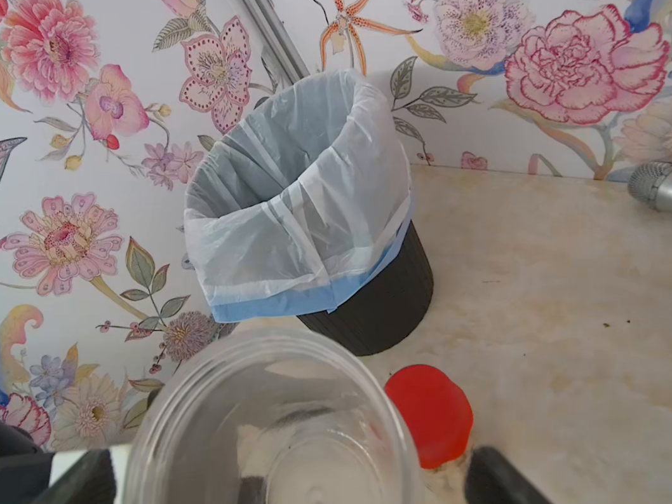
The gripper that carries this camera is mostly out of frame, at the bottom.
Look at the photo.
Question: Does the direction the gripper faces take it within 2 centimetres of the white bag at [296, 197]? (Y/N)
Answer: N.

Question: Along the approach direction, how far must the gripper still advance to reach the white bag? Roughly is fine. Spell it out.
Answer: Twenty-nine centimetres.

